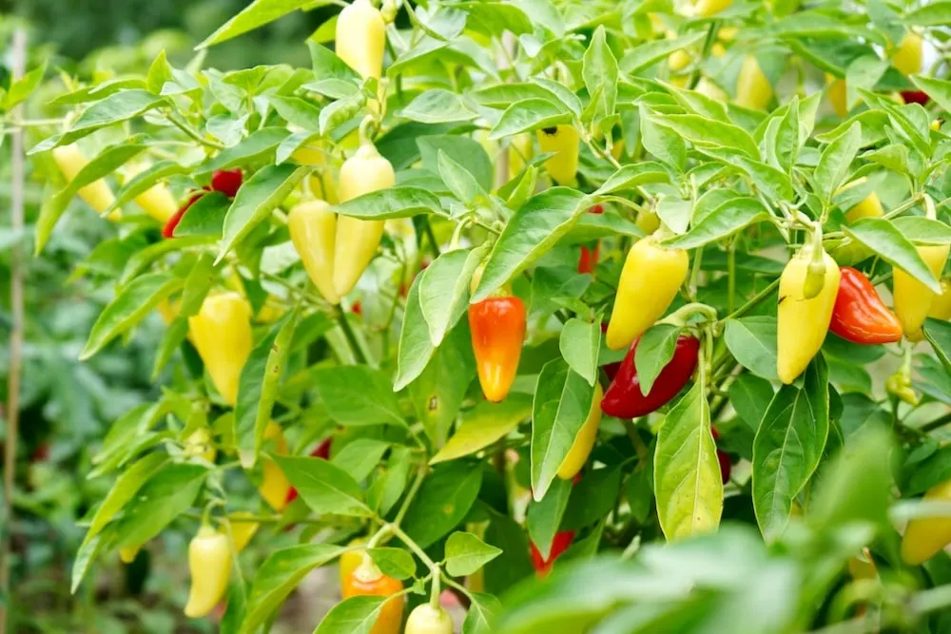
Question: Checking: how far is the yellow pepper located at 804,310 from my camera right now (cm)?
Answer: 90 centimetres

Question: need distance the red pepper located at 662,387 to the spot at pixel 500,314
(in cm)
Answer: 11 centimetres

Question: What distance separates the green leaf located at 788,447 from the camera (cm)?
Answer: 95 centimetres

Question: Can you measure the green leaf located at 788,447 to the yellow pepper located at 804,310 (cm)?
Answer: 10 centimetres

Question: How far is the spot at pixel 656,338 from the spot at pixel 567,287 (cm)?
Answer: 8 centimetres

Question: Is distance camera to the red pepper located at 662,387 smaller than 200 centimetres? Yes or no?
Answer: yes

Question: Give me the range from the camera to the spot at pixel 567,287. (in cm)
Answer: 103 centimetres

